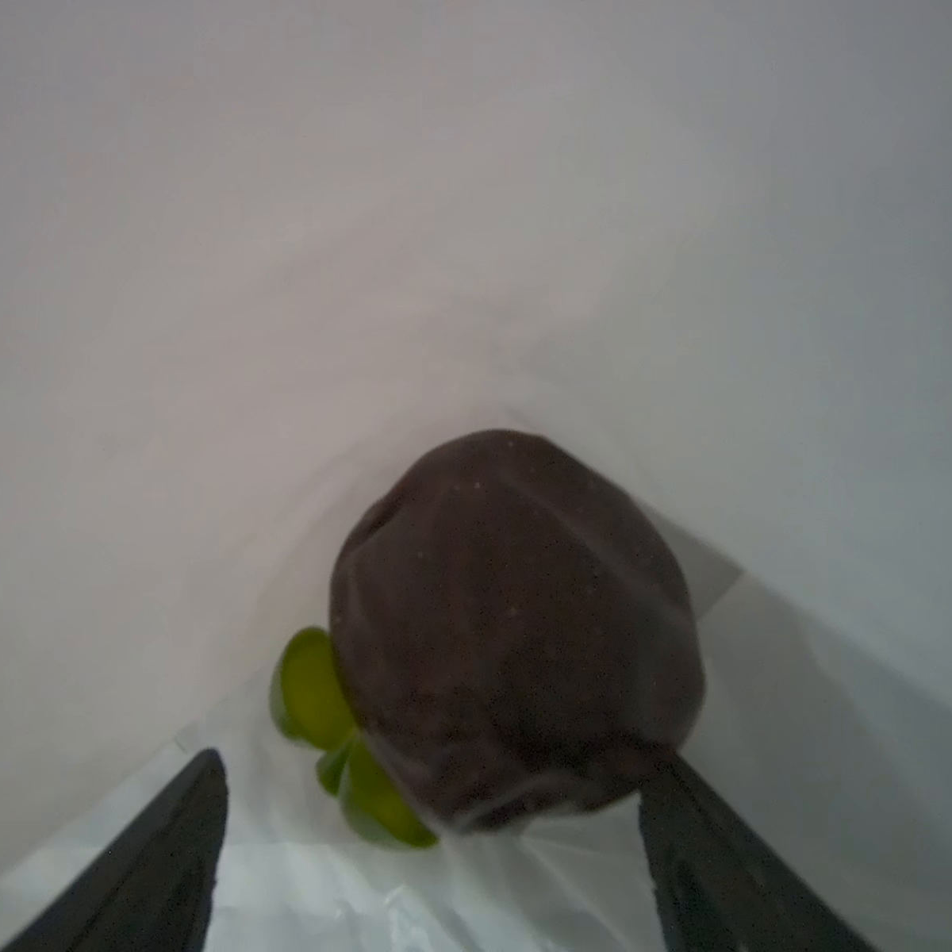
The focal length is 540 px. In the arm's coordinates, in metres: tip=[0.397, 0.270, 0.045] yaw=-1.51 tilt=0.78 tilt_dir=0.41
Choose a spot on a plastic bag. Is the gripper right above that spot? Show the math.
Plastic bag: pixel (99, 330)
Where the gripper would land: (468, 744)
Gap right in the picture ≈ -0.121 m
Gap up in the picture ≈ 0.113 m
Picture right, in the arm's axes = (cos(yaw), sin(yaw)) = (cos(-1.51), sin(-1.51)) = (0.061, -0.998)
Picture up, in the arm's axes = (-sin(yaw), cos(yaw)) = (0.998, 0.061)
Move = gap right · picture right + gap up · picture up = -0.121 · (0.061, -0.998) + 0.113 · (0.998, 0.061) = (0.105, 0.128) m
Target = tip + move = (0.397, 0.270) + (0.105, 0.128) = (0.502, 0.398) m
Length of the move = √(0.105² + 0.128²) = 0.166 m
Lined up (within 0.02 m)? 0.166 ≥ 0.02, so no
